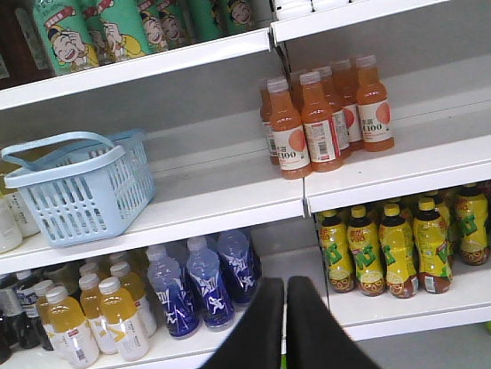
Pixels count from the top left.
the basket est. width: 25.5 cm
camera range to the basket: 77.6 cm
